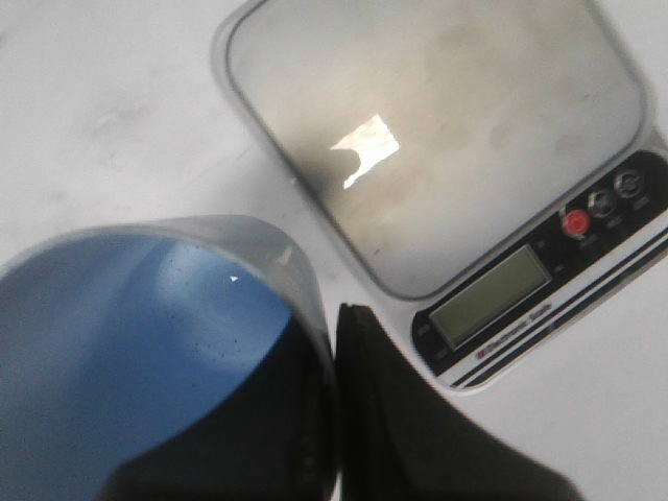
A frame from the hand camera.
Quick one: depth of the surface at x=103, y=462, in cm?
It's roughly 13.6 centimetres from the lens.
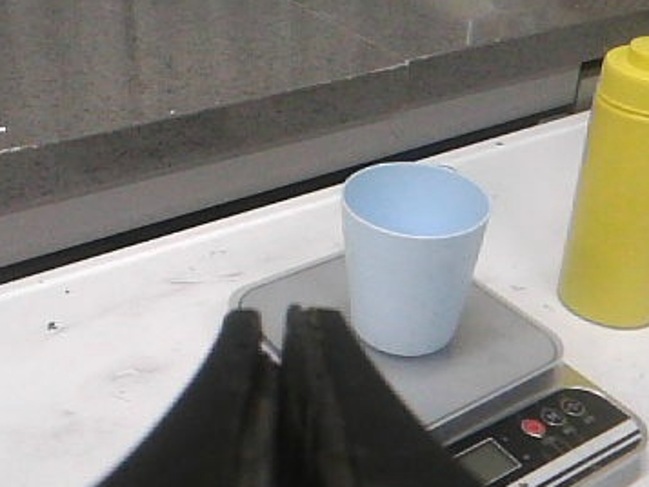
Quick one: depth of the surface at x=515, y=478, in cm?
It's roughly 43.7 centimetres from the lens.
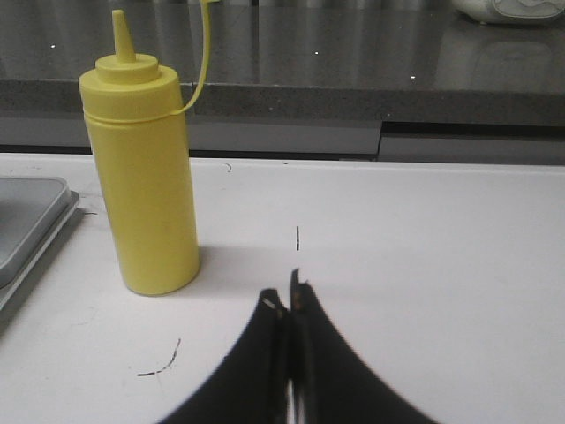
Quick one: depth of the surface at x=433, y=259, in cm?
It's roughly 38.8 centimetres from the lens.
